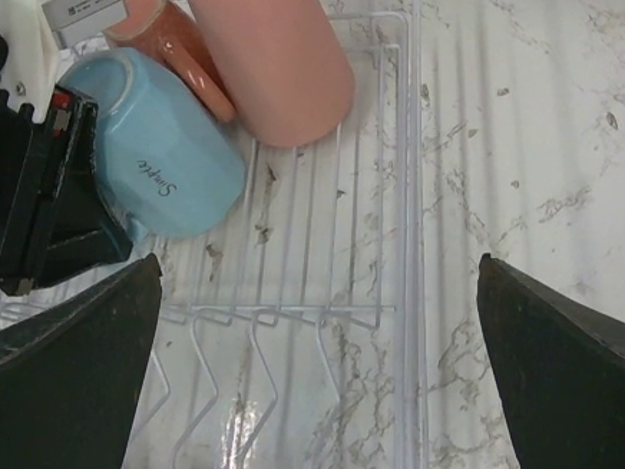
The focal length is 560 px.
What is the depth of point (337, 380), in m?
0.340
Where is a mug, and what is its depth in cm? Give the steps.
Position in the image: (261, 17)
Opposite edges: (213, 54), (320, 3)
Apparent size = √((320 − 213)² + (54 − 3)²) = 119 px
Real size ≈ 6.8 cm
Depth = focal length × real size / apparent size = 560 × 6.8 / 119 = 32.0 cm
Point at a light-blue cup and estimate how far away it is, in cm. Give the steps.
Position in the image: (165, 164)
Opposite edges: (94, 55), (206, 228)
Apparent size = √((206 − 94)² + (228 − 55)²) = 206 px
Real size ≈ 11.9 cm
Depth = focal length × real size / apparent size = 560 × 11.9 / 206 = 32.3 cm
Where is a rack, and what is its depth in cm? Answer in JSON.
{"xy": [284, 390], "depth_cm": 34.2}
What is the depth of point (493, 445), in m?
0.311
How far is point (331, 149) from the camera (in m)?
0.404
